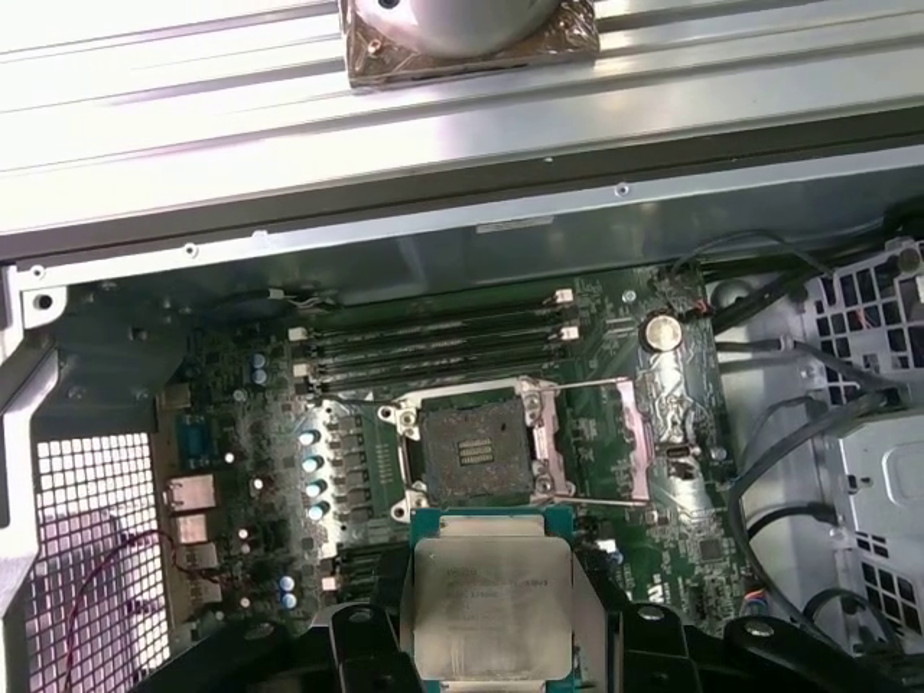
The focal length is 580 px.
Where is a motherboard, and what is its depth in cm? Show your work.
Location: (322, 422)
Edge pixels: (164, 491), (727, 446)
Span in the image = sqrt((727 - 164)^2 + (491 - 446)^2) = 565 px
True span: about 30.3 cm
Distance from the camera = focal length * true span / span in the image = 580 * 30.3 / 565 = 31.1 cm
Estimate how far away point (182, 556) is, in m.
0.300
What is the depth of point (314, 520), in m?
0.313
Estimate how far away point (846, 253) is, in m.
0.305
